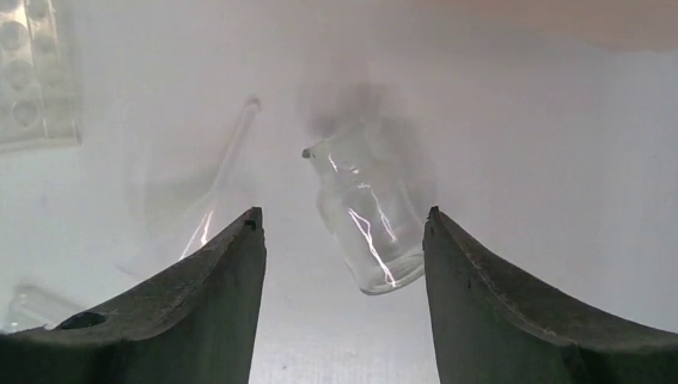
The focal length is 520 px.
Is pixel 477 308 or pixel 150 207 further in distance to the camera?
pixel 150 207

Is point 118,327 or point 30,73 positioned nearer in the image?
point 118,327

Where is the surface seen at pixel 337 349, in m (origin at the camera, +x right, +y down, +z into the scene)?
(-0.001, 0.089, 0.297)

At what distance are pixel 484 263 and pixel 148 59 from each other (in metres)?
0.24

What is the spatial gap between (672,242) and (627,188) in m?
0.04

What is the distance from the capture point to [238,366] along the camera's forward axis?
0.379ft

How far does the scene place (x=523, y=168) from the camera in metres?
0.28

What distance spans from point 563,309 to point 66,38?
28.9 cm

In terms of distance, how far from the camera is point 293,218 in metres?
0.29

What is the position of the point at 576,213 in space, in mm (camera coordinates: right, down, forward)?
(134, 12, 288)

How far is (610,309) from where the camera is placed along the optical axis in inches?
11.55

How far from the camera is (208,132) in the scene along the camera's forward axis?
0.28 meters

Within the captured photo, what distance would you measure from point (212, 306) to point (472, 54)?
0.23 metres

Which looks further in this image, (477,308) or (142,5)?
(142,5)

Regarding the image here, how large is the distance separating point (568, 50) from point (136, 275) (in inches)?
10.66

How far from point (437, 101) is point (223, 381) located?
0.707 ft

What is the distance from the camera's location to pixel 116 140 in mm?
285

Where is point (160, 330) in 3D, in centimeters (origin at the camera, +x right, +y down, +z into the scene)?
(-2.3, 1.8, 6.9)

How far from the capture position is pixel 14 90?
0.28 metres

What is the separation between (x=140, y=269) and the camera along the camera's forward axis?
0.960 feet

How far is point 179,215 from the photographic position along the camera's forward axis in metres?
0.29
